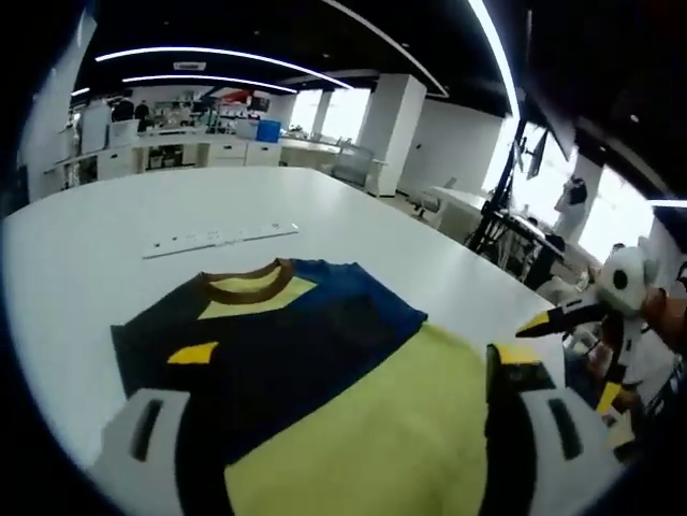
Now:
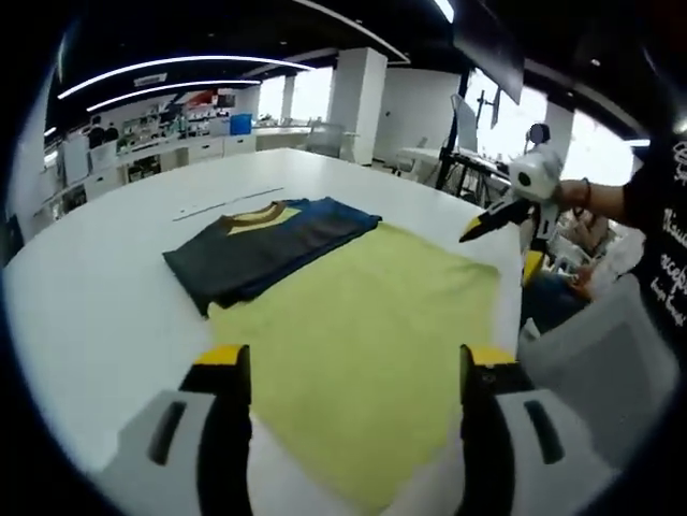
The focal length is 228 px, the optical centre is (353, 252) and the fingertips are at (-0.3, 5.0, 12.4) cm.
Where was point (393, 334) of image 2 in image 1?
out of view
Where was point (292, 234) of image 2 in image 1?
[297, 336]
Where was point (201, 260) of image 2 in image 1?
[151, 362]
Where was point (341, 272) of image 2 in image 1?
[365, 417]
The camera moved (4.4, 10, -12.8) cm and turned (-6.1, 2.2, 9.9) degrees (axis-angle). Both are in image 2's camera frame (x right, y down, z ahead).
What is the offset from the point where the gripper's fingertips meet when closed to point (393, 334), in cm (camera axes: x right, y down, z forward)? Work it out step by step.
In image 1: out of view, so can't triangulate
Depth ~ 21.6 cm
Right of the camera ~ 4.0 cm
Down from the camera ~ 8.2 cm
Offset = (right, down, depth) - fingertips = (4.0, 8.2, 21.6) - (-0.3, 5.0, 12.4) = (4.3, 3.2, 9.2) cm
Is that point where the fingertips would close? no
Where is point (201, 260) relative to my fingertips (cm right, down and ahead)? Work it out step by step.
In image 1: (151, 362)
Lens distortion: too large to triangulate
Depth ~ 25.4 cm
Right of the camera ~ -20.3 cm
Down from the camera ~ 1.0 cm
Offset = (right, down, depth) - fingertips = (-20.3, 1.0, 25.4) - (-0.3, 5.0, 12.4) = (-20.0, -4.0, 13.0) cm
Is that point where the fingertips would close? no
